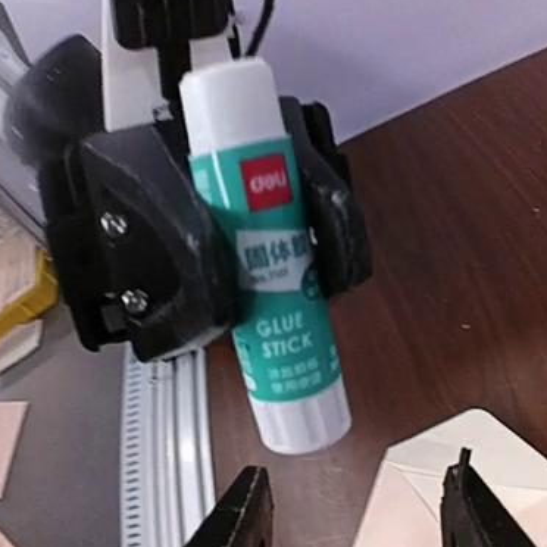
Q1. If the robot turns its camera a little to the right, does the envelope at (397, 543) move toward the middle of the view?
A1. yes

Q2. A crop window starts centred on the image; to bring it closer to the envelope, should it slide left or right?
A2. right

